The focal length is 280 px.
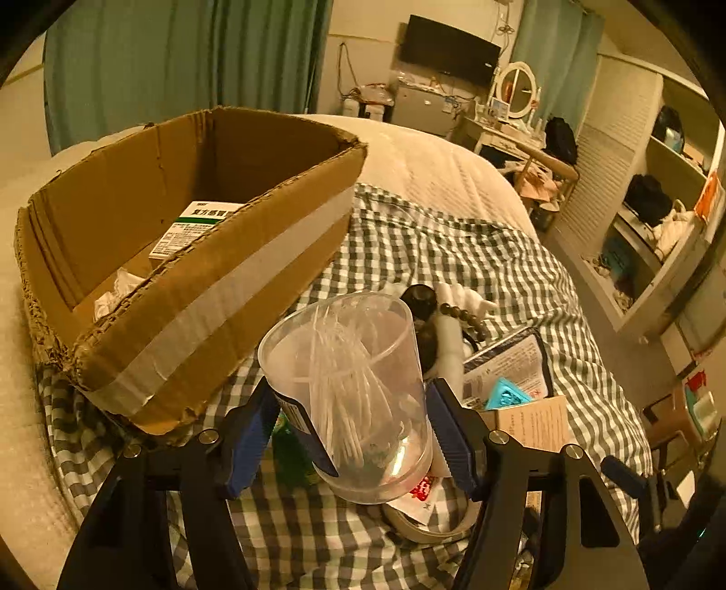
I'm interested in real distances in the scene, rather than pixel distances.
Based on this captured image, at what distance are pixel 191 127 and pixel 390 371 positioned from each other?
35.6 cm

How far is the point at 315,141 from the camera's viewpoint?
0.783 ft

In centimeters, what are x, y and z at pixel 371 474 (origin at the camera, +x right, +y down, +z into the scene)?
(0.8, 6.7, 10.1)

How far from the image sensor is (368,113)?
4.850 ft

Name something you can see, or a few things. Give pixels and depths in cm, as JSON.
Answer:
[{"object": "green-and-white medicine carton", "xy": [195, 224], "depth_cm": 18.4}, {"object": "cardboard box", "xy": [190, 253], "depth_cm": 9.9}, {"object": "dark-edged packet", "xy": [512, 363], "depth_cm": 20.9}, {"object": "teal blister pack", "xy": [506, 397], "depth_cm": 20.4}, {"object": "tan printed box", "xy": [536, 422], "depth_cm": 16.5}]

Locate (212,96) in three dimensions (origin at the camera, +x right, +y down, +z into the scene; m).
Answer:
(-1.157, -1.761, 1.579)

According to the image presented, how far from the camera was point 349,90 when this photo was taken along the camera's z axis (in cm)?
165.4

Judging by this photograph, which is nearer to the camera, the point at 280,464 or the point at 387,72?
the point at 280,464

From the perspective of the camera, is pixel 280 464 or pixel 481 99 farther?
pixel 481 99

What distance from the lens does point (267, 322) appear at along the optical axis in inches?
7.79

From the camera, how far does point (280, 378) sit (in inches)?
3.87

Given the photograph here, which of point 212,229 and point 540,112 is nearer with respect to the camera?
point 212,229

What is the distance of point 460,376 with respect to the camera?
199 mm

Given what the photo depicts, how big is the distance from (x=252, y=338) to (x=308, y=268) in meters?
0.077

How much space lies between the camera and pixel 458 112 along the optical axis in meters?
1.711

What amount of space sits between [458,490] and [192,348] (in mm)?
213

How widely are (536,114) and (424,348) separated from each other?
8.554 feet

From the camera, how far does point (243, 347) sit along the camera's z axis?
0.179m
